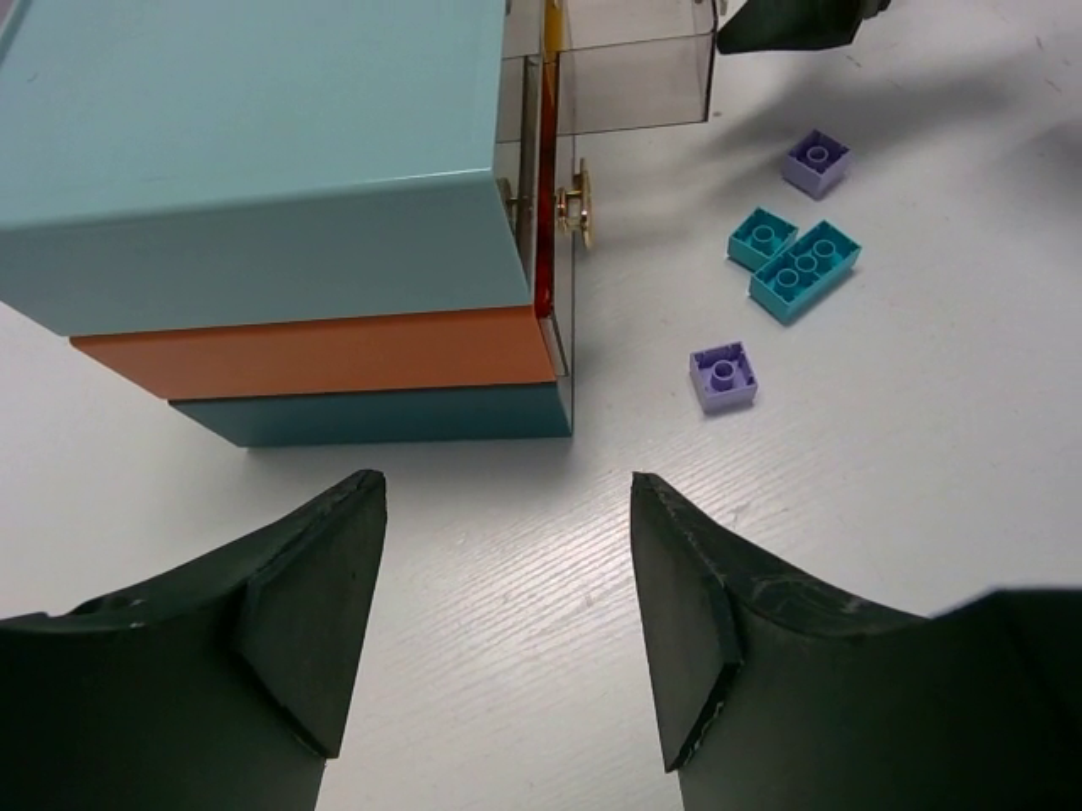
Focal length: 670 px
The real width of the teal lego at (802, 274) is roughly 0.037 meters.
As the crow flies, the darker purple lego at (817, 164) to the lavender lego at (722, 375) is 0.170 meters.
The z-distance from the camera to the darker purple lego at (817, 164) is 0.449 meters.
